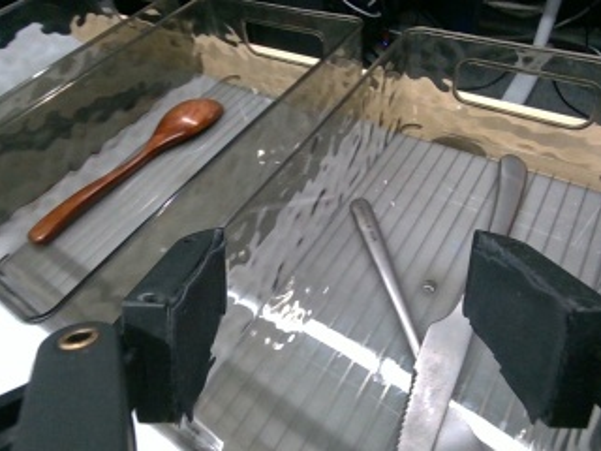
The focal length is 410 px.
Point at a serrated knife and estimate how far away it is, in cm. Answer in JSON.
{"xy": [429, 374], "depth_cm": 19.8}
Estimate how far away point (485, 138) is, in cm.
27.7
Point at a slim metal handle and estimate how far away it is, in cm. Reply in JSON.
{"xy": [384, 269], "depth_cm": 23.3}
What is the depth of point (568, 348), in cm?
6.7
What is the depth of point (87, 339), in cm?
6.4
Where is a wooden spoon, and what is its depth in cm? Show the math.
Pixel: (128, 170)
Edges: (29, 233), (215, 99)
Apparent size = √((215 − 29)² + (233 − 99)²) = 229 px
Real size ≈ 17.6 cm
Distance = focal length × real size ÷ apparent size = 410 × 17.6 ÷ 229 = 31.5 cm
